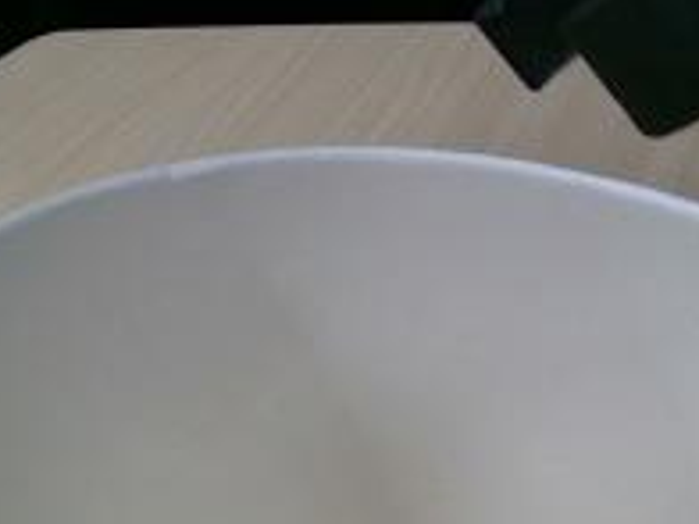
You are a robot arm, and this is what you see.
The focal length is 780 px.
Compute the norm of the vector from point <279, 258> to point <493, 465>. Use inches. 1.6 in
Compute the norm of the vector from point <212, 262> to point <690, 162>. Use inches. 9.3 in
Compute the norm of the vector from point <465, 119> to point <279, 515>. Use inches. 10.5 in
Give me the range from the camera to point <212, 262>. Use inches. 3.7 in
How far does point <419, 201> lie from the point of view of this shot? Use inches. 4.0 in
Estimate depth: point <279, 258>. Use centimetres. 9.8 cm
